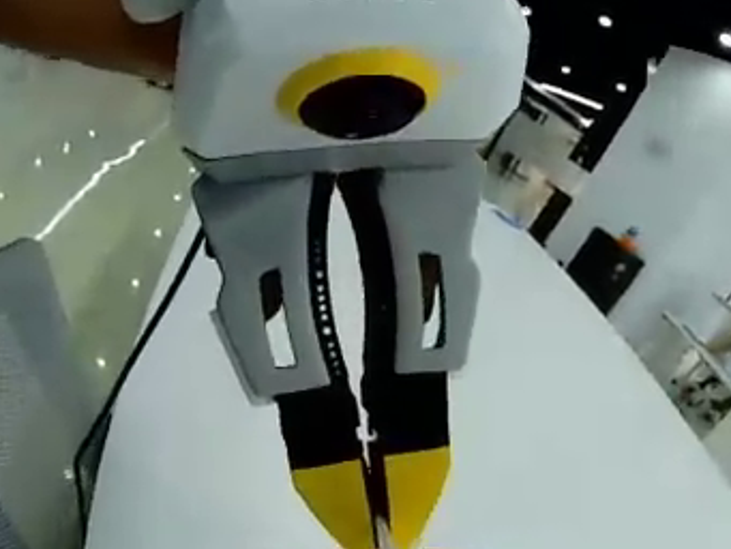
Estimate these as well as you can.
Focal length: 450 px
<question>Say the depth of the point at [249, 470].</question>
<answer>Around 33.9 centimetres</answer>
<question>Where along the depth axis is the point at [614, 282], counting from the camera?</question>
<answer>Around 237.3 centimetres</answer>
<question>Between the point at [603, 303] and the point at [236, 292], how far is it?</question>
<answer>Around 270.9 centimetres</answer>
